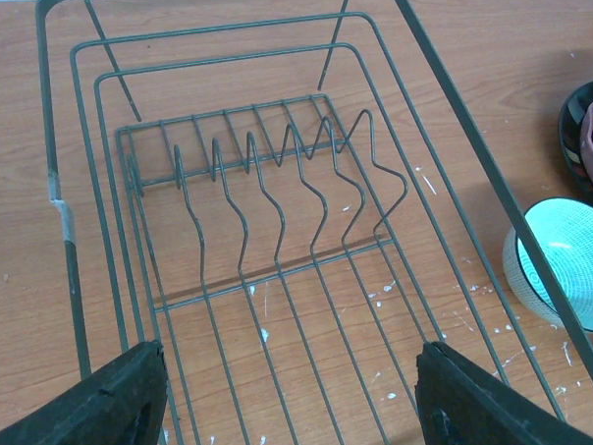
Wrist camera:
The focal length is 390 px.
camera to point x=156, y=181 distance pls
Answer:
0.328 m
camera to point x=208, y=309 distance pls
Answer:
0.296 m
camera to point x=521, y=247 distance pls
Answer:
0.350 m
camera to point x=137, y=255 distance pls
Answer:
0.303 m
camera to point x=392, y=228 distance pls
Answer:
0.355 m
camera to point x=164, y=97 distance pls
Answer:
0.365 m
